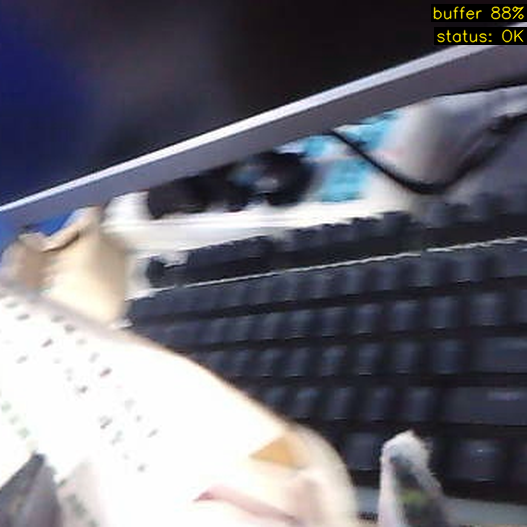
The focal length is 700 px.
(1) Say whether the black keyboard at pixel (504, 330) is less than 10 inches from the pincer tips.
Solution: yes
